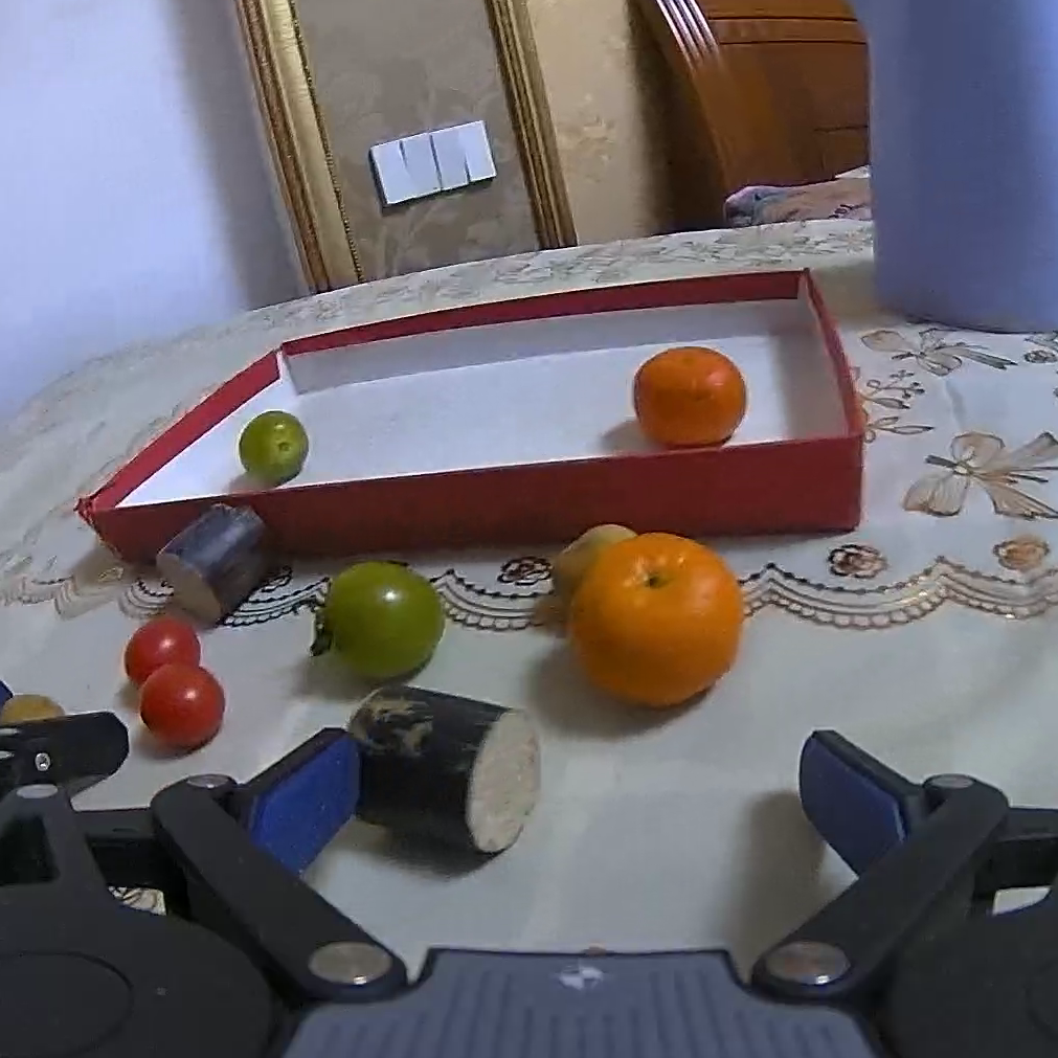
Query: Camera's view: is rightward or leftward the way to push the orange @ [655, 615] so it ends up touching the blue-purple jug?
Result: rightward
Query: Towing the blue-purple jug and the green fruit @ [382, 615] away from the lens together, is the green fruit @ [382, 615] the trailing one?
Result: yes
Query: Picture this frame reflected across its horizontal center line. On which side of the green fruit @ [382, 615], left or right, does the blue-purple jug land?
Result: right
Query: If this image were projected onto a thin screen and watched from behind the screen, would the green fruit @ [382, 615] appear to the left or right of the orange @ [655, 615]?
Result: right
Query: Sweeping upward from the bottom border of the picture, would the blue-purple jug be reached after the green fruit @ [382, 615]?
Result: yes
